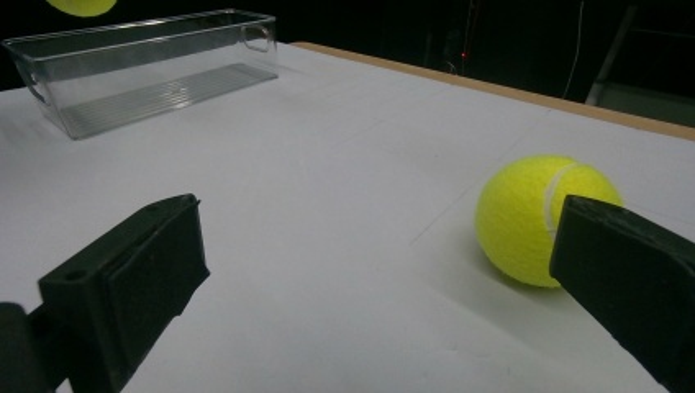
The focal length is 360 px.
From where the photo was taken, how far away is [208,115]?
370mm

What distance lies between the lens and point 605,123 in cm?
35.4

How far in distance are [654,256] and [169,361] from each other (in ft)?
0.562

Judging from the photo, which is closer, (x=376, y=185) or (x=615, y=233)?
(x=615, y=233)

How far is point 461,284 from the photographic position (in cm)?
18.8

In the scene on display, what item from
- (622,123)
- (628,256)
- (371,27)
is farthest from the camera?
(371,27)

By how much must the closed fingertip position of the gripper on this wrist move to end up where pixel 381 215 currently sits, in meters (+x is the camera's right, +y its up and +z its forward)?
(0.014, -0.006, 0.123)

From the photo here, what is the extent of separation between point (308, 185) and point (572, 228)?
19.7 centimetres

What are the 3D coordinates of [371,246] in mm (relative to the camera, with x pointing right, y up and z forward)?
(15, -30, 211)

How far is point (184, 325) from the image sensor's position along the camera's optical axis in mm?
168

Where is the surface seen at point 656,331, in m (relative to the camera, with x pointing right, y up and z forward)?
(0.059, -0.026, 0.067)

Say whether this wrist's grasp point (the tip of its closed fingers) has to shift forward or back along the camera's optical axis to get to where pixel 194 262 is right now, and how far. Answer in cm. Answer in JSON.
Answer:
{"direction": "back", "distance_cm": 3.2}

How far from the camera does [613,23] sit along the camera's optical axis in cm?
121.1

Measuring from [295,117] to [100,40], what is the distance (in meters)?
0.223

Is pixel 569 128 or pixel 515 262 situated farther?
pixel 569 128

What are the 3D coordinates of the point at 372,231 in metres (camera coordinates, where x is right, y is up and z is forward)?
(0.016, -0.022, 0.222)

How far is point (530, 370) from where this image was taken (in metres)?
0.150

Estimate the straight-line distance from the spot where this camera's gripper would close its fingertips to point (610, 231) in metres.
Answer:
0.060

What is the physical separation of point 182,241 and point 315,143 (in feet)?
0.818

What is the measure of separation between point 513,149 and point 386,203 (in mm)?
142

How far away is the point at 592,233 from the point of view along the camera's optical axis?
3.15 inches

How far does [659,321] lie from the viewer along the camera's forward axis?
67 mm

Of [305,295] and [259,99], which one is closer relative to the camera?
[305,295]

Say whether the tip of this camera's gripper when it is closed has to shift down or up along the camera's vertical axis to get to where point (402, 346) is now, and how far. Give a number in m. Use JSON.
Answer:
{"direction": "down", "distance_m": 0.061}

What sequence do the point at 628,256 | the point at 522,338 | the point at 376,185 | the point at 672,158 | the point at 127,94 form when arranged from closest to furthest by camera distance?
1. the point at 628,256
2. the point at 522,338
3. the point at 376,185
4. the point at 672,158
5. the point at 127,94

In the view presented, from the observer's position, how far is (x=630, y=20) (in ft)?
3.852

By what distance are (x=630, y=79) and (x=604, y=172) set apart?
52.54 inches
